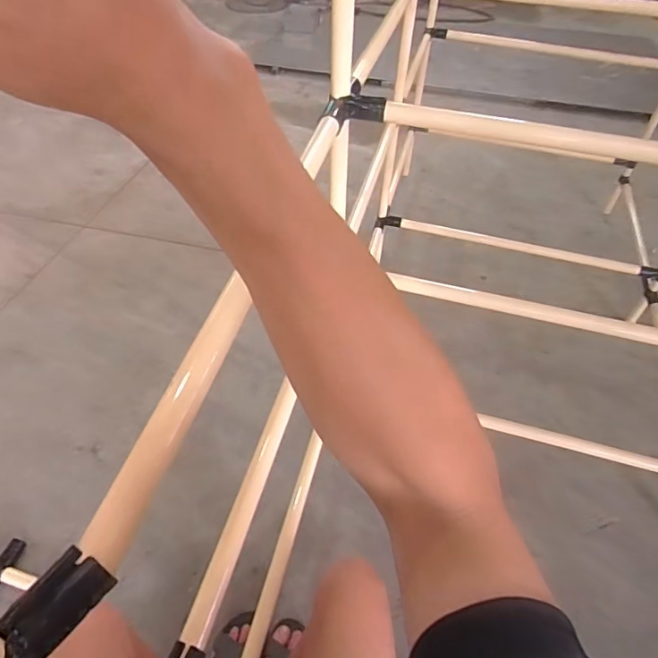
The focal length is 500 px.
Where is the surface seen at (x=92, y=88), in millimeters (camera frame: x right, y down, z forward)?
(-72, -73, 153)

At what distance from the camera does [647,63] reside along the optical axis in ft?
5.325

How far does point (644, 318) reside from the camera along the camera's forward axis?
151.0cm

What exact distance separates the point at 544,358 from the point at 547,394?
102 mm

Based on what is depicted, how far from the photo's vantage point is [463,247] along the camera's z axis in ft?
5.750

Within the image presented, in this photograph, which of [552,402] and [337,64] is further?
[552,402]

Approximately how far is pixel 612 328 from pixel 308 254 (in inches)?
35.60

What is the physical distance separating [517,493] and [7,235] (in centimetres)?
187.3

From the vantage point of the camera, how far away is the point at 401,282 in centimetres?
104.0

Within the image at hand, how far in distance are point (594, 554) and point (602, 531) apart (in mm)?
58

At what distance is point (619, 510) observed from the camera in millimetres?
1212

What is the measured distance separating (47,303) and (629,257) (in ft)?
6.035

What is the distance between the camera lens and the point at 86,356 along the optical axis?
4.784ft

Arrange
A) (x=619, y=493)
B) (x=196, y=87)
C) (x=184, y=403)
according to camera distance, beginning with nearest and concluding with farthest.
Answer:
(x=196, y=87)
(x=184, y=403)
(x=619, y=493)

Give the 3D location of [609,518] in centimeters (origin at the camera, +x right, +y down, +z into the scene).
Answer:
(67.9, 46.0, 122.0)

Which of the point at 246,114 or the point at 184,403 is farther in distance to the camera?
the point at 184,403

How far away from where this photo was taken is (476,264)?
1.750 meters

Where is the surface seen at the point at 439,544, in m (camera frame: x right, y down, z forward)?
(0.053, 0.104, 0.243)

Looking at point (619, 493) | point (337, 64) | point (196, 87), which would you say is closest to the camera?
point (196, 87)

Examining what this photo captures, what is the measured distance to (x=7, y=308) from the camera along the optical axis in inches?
60.67

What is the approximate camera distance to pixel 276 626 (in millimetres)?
1009

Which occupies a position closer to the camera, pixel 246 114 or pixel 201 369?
pixel 246 114

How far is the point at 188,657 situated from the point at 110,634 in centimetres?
18.5
